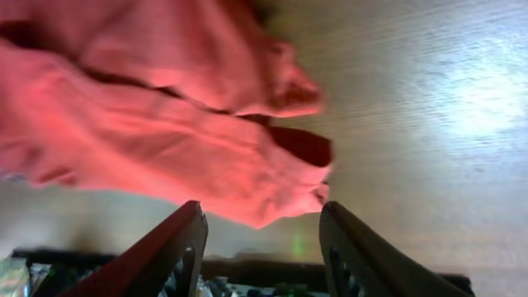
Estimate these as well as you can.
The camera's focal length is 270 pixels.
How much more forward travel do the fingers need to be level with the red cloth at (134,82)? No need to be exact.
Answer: 0.05 m
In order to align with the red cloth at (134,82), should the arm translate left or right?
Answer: left
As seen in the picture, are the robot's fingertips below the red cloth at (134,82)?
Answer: yes
